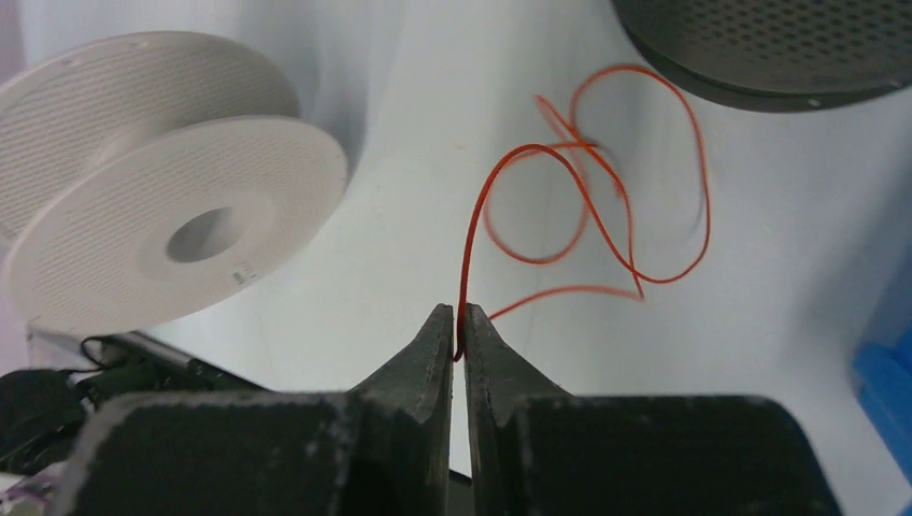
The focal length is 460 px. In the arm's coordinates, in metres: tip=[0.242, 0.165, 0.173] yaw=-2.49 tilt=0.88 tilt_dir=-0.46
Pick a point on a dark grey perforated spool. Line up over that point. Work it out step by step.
Dark grey perforated spool: pixel (761, 54)
Where the gripper would land: (581, 260)
Offset right in the picture ≈ 0.085 m
Offset up in the picture ≈ 0.093 m
Picture right, in the arm's axes = (cos(yaw), sin(yaw)) = (cos(-2.49), sin(-2.49)) = (-0.795, -0.606)
Picture up, in the arm's axes = (-sin(yaw), cos(yaw)) = (0.606, -0.795)
Move = offset right × picture right + offset up × picture up = 0.085 × (-0.795, -0.606) + 0.093 × (0.606, -0.795) = (-0.011, -0.125) m
New position = tip + move = (0.242, 0.165) + (-0.011, -0.125) = (0.231, 0.040) m
Length of the move = √((-0.011)² + (-0.125)²) = 0.125 m
Lined up already (within 0.02 m)? 0.125 ≥ 0.02, so no
